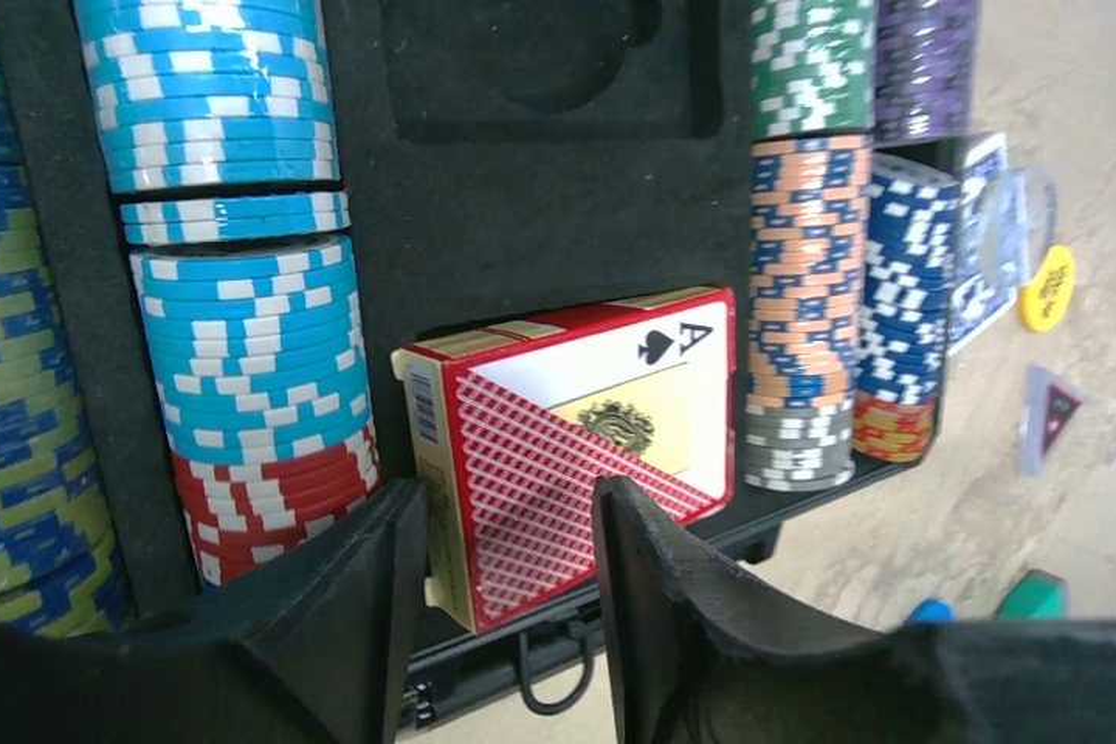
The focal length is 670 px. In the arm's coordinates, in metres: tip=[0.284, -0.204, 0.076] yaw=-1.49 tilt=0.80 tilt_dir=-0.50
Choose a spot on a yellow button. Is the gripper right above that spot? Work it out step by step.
Yellow button: pixel (1047, 295)
Spot straight below the gripper: (507, 487)
Gap right in the image ≈ 0.381 m
Gap up in the image ≈ 0.029 m
Image right, in the arm's axes = (cos(yaw), sin(yaw)) = (cos(-1.49), sin(-1.49)) = (0.081, -0.997)
Image up, in the arm's axes = (-sin(yaw), cos(yaw)) = (0.997, 0.081)
Move = gap right * image right + gap up * image up = 0.381 * (0.081, -0.997) + 0.029 * (0.997, 0.081) = (0.060, -0.378) m
New position = tip + move = (0.284, -0.204) + (0.060, -0.378) = (0.344, -0.582) m
Length of the move = sqrt(0.060^2 + (-0.378)^2) = 0.383 m
Lined up (within 0.02 m)? 0.383 >= 0.02, so no
